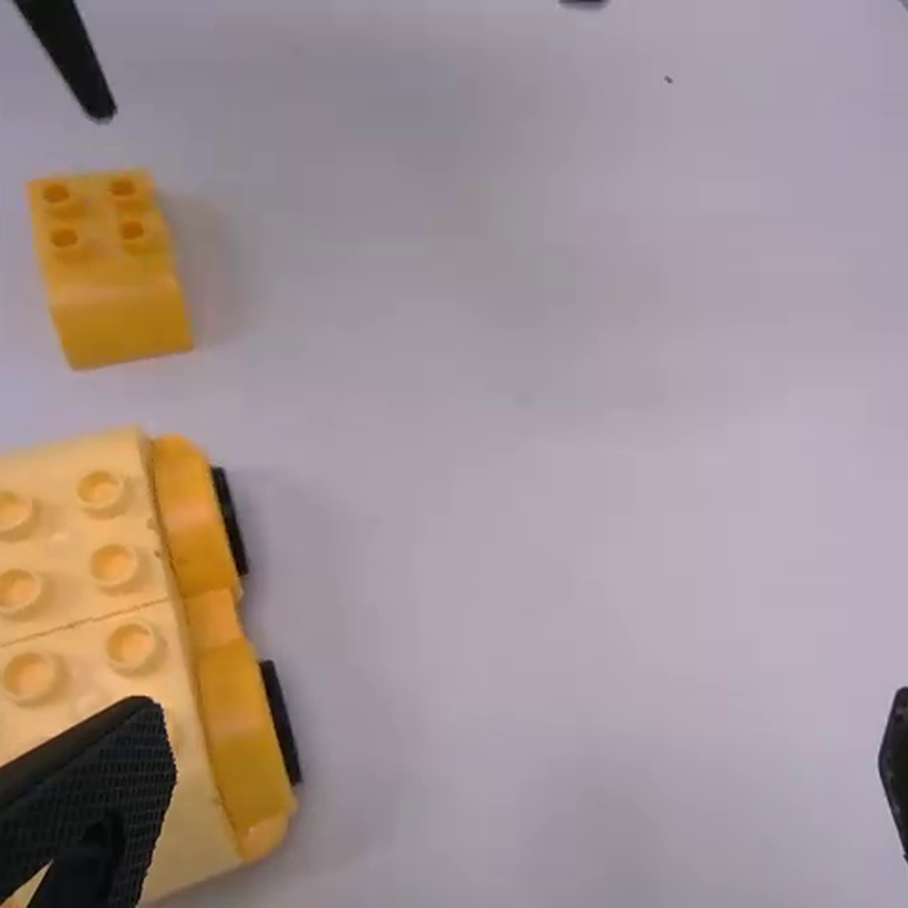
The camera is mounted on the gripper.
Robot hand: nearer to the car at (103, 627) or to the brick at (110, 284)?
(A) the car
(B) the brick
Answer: A
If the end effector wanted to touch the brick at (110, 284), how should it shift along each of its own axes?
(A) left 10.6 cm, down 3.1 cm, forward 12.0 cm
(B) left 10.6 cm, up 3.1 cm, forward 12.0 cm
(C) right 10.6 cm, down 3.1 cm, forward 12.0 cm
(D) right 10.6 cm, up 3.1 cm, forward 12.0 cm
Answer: B
